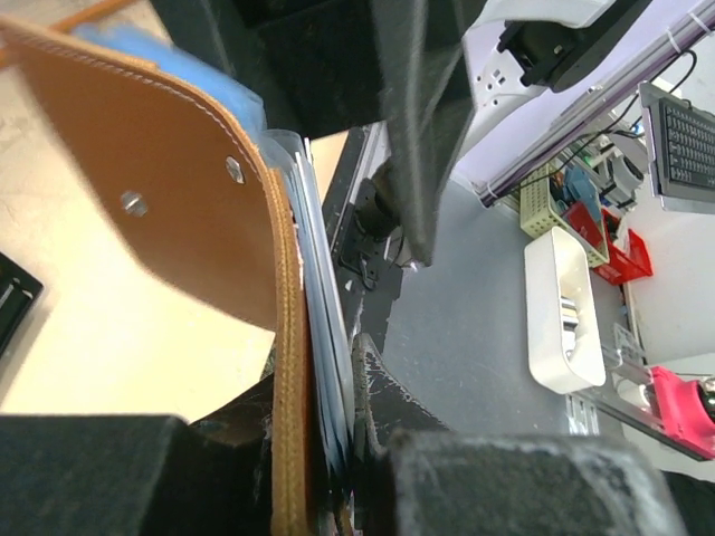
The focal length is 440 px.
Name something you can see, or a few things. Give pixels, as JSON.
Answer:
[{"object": "holder", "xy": [190, 212]}, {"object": "credit cards", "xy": [324, 370]}]

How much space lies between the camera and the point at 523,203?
1.00m

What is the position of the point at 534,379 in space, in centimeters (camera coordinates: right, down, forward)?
(30.2, 18.9, 76.2)

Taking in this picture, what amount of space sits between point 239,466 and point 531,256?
0.94 m

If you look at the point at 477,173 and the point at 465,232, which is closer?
the point at 465,232

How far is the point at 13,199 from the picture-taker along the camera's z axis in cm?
45.1

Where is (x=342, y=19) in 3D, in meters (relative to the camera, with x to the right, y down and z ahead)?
(-0.007, -0.086, 0.146)

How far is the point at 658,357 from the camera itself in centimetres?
264.6

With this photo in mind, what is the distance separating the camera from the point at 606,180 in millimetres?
1347

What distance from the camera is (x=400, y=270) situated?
70.7 cm

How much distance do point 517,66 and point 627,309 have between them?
9.827ft

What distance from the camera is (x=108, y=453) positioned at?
31 mm

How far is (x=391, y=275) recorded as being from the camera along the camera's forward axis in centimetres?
69.1

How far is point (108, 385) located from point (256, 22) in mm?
397

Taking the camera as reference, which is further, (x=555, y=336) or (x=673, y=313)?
(x=673, y=313)

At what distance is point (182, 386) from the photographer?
456 mm

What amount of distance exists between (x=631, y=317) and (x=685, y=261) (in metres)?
0.47

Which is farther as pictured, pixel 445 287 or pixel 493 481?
pixel 445 287
